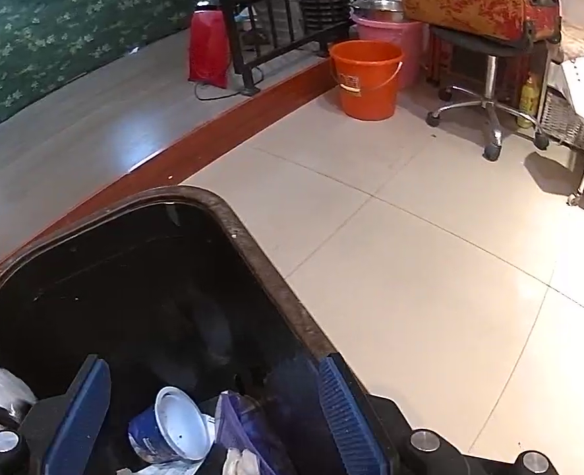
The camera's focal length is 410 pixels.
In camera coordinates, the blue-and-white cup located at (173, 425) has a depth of 38.9 cm.
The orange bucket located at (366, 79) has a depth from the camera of 142.4 cm.
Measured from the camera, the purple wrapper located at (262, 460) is 34.9 cm away.
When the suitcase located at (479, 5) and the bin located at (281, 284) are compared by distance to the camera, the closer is the bin.
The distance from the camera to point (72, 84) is 201.9 cm.
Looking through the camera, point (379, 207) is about 118.1 cm away.
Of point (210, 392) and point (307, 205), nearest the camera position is point (210, 392).
